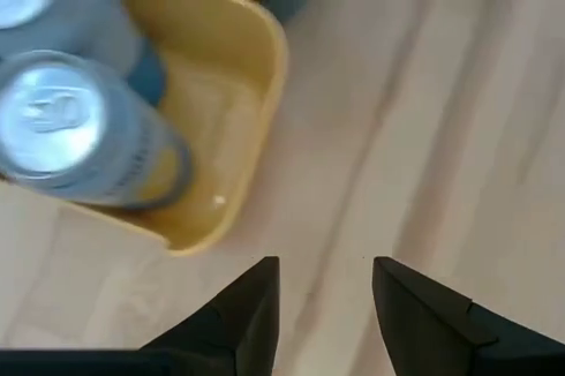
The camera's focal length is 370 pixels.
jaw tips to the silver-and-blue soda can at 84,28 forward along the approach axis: 4 inches
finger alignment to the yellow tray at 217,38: Left: 2 inches, up: 3 inches
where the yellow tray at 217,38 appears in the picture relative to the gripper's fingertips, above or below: Above
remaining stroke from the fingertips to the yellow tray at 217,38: 7 inches
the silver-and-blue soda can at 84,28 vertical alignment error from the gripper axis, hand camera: Up: 3 inches
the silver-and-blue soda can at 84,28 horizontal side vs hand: Left
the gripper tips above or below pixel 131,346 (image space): Above
